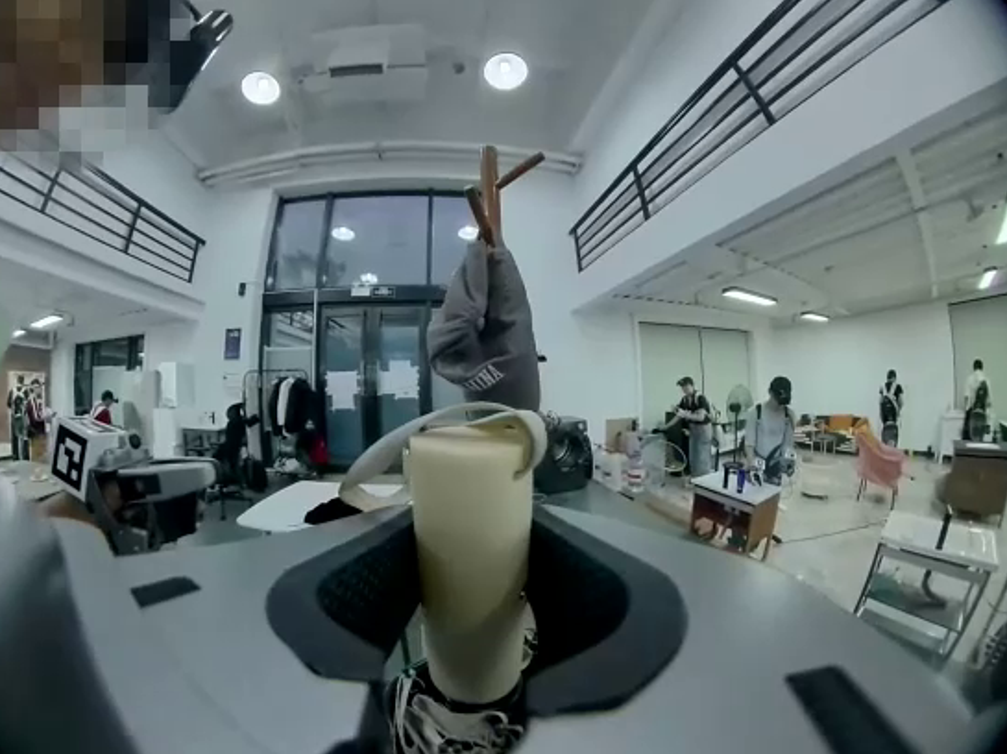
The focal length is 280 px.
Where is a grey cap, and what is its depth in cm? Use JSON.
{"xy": [481, 337], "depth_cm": 32.9}
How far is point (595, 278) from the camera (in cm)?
308.6
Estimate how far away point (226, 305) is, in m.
3.146
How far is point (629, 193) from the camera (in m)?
2.508
